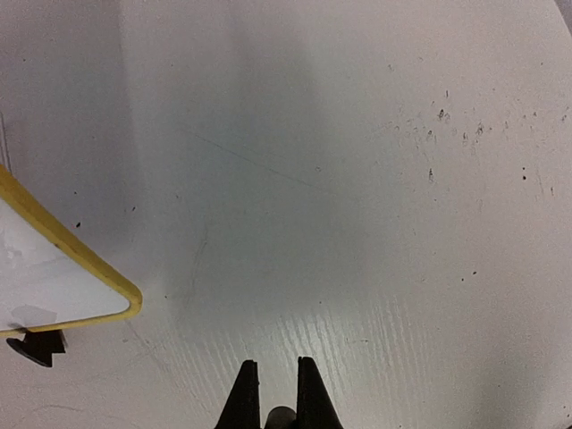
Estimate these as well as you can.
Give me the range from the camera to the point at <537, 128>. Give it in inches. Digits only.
5.6
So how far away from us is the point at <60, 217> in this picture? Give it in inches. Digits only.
6.0
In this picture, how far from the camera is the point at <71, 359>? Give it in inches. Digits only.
6.3
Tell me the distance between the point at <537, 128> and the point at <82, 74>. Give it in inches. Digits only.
11.2
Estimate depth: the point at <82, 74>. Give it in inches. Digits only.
5.8
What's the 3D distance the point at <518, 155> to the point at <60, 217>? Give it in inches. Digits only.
10.9
